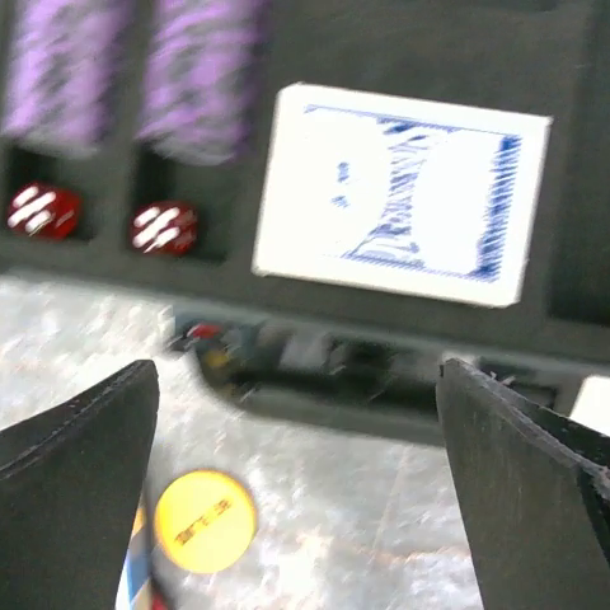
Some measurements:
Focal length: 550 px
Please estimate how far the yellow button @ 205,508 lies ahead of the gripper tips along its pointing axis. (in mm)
9mm.
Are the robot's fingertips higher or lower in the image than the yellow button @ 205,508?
Higher.
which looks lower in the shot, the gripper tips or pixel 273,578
Pixel 273,578.
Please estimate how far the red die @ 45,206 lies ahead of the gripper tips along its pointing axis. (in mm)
83mm.
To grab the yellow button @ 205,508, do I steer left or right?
Left.
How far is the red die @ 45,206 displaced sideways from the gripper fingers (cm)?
Left 9.8cm.
